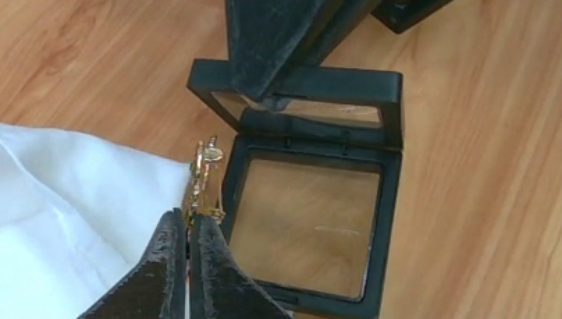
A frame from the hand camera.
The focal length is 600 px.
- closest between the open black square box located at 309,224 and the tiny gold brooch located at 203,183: The tiny gold brooch
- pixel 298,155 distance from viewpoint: 26 cm
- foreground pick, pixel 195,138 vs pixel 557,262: Pixel 557,262
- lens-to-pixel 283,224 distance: 26 cm
